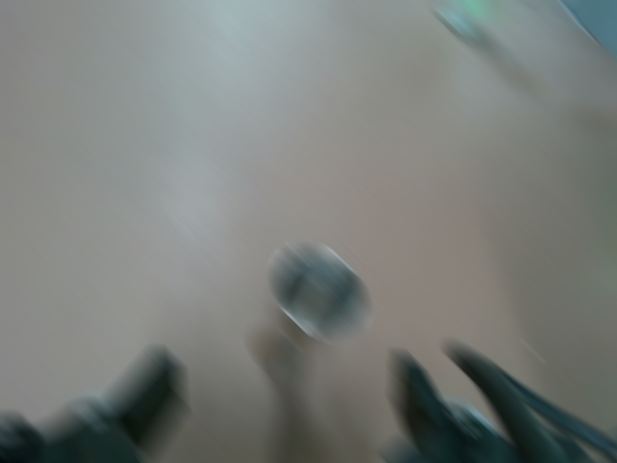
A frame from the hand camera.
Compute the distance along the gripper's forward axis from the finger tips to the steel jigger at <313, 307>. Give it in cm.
6.8
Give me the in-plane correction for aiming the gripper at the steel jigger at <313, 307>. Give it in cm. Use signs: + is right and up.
1.2, 1.2
